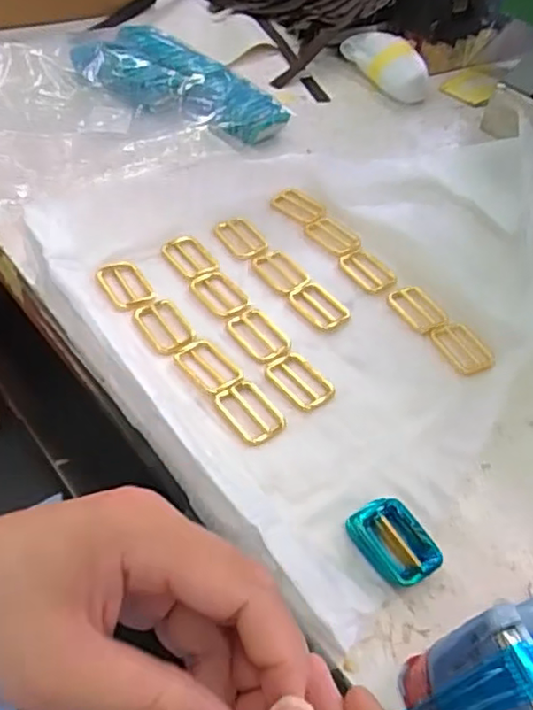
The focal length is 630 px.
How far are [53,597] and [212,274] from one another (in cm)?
30.2

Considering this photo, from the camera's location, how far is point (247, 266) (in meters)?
0.487

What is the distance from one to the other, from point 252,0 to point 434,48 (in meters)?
0.270

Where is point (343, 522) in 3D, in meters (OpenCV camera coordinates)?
(0.043, 0.093, 0.351)

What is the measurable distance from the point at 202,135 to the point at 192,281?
169 mm

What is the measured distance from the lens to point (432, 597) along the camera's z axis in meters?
0.329

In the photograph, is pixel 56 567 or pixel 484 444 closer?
pixel 56 567

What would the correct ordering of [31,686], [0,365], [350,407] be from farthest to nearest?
[0,365], [350,407], [31,686]

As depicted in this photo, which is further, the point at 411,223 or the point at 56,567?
the point at 411,223

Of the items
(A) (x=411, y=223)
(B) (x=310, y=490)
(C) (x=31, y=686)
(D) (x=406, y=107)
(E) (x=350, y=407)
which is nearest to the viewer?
(C) (x=31, y=686)

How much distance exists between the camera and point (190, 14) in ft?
2.612

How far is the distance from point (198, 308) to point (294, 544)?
198mm

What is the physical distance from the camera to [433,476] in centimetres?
36.9

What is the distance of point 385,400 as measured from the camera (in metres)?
0.411

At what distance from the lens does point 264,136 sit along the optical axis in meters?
0.608

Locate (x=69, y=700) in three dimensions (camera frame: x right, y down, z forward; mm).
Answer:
(-63, 111, 203)

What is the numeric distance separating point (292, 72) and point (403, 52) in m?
0.120

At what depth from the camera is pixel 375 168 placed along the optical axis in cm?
57.3

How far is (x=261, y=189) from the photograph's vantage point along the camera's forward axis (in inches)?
20.95

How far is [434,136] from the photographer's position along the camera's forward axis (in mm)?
651

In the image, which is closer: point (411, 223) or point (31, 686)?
point (31, 686)

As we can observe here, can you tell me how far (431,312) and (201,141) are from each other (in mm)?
257

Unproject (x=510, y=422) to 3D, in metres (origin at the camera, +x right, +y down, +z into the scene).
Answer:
(0.157, 0.044, 0.406)
